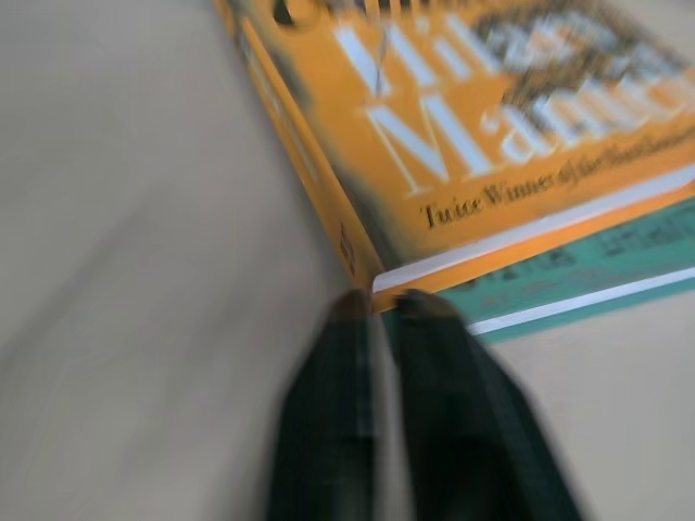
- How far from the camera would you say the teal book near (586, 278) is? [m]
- 0.14m
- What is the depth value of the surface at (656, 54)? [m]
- 0.17m
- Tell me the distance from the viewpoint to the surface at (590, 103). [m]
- 0.15m
